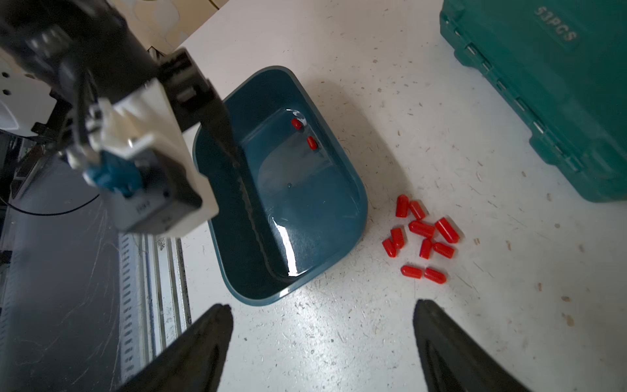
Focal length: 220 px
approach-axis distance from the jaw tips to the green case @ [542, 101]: 5.2 inches.
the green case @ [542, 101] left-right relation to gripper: Right.
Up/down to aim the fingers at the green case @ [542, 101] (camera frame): Up.
